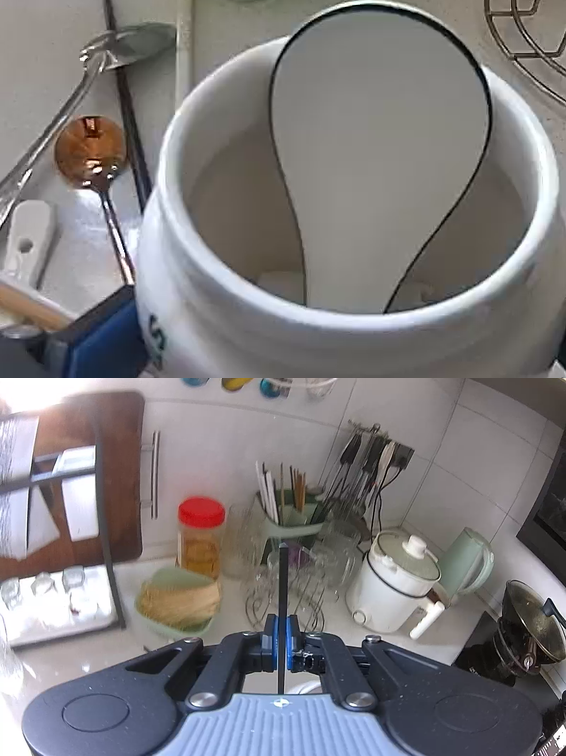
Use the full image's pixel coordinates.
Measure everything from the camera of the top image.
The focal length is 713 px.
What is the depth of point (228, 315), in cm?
9.0
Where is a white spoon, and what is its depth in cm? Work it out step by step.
Position in the image: (381, 146)
Edges: (360, 1), (410, 272)
Size in the image = sqrt((410 - 360)^2 + (272 - 1)^2) = 276 px
Actual size ≈ 4.7 cm
Distance from the camera = focal length * actual size / size in the image = 713 * 4.7 / 276 = 12.1 cm
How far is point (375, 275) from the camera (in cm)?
12.2
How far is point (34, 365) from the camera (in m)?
0.076
